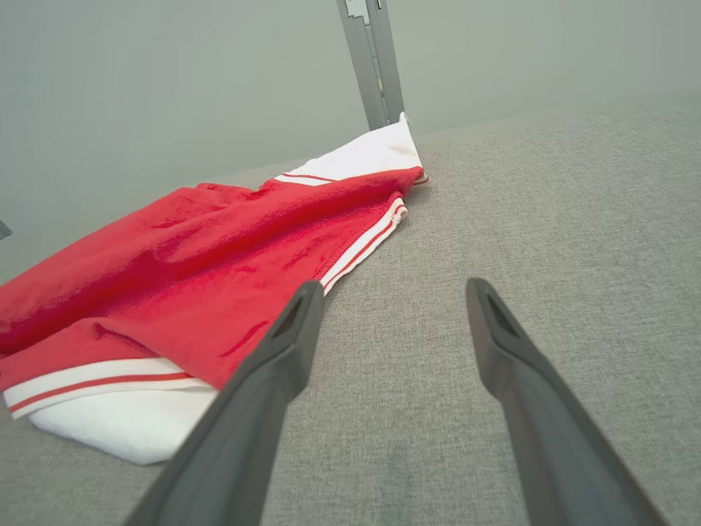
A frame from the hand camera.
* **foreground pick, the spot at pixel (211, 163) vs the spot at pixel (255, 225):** The spot at pixel (255, 225).
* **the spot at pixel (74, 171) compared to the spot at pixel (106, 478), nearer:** The spot at pixel (106, 478).
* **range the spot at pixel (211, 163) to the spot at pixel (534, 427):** 82.8cm.
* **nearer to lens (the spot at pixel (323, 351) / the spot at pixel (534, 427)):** The spot at pixel (534, 427).
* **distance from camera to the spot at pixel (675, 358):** 14.7cm.
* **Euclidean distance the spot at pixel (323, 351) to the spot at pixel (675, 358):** 16.9cm.
